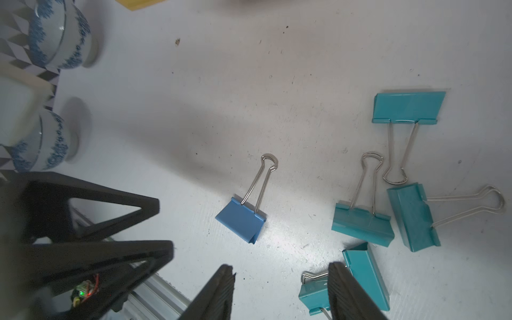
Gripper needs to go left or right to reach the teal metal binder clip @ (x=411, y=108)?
right
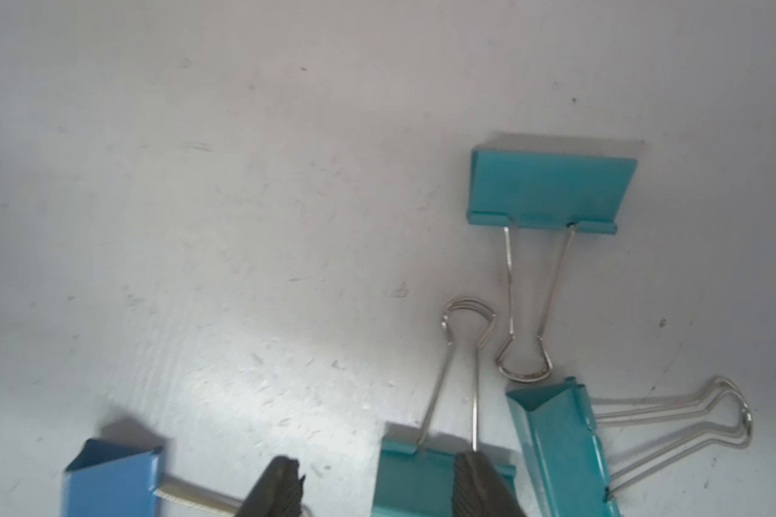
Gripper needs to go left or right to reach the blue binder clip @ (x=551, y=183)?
right
